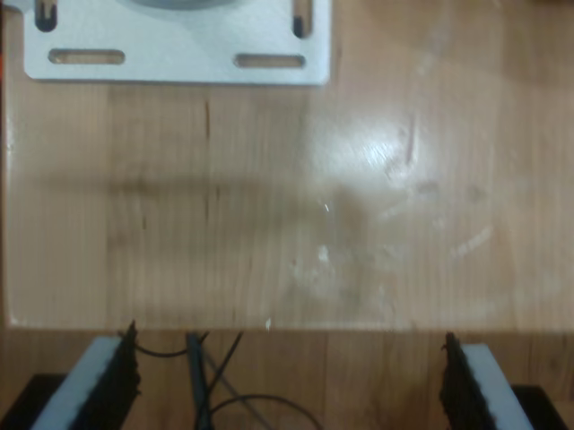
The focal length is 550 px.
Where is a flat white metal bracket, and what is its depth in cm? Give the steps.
Position in the image: (179, 45)
Opposite edges: (23, 42), (330, 42)
Size in pixels = 330 - 23 = 307 px
Actual size ≈ 12.6 cm
Depth = focal length × actual size / size in pixels = 550 × 12.6 / 307 = 22.6 cm
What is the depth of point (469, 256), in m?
0.253
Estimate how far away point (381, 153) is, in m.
0.246
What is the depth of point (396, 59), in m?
0.243
